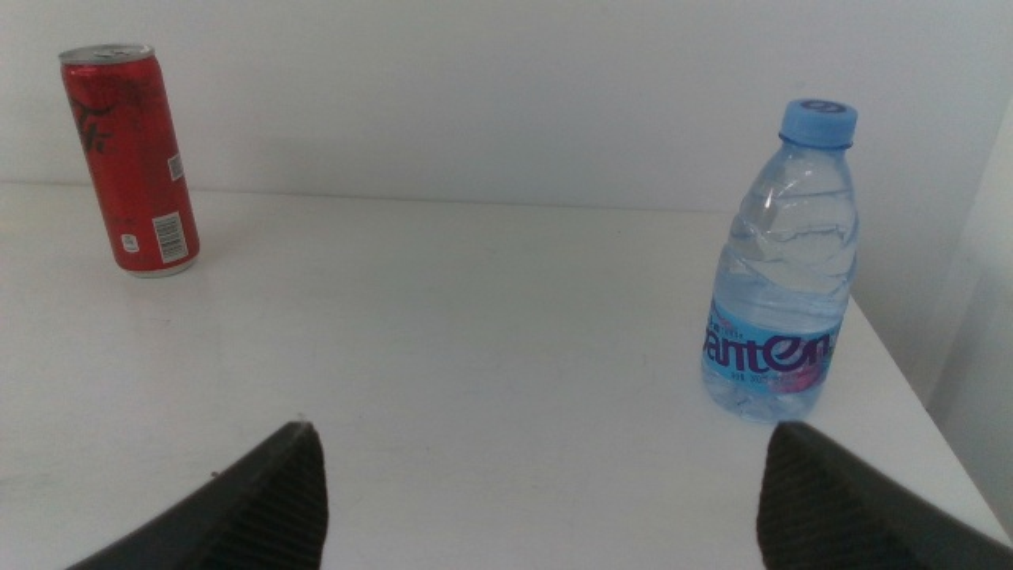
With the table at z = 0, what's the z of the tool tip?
I'd estimate 16.0 cm.
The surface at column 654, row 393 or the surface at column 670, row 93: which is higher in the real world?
It's the surface at column 670, row 93.
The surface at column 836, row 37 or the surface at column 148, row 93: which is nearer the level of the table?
It's the surface at column 148, row 93.
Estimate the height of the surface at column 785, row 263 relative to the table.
It's 9.1 cm up.
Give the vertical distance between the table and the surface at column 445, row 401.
Its height is 0.0 cm.
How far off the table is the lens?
The camera is at 24.6 cm.
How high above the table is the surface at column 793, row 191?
Its height is 12.4 cm.
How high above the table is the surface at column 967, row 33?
It's 15.7 cm up.
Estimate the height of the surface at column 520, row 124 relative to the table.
Its height is 7.1 cm.
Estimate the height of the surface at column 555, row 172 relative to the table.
Its height is 3.0 cm.
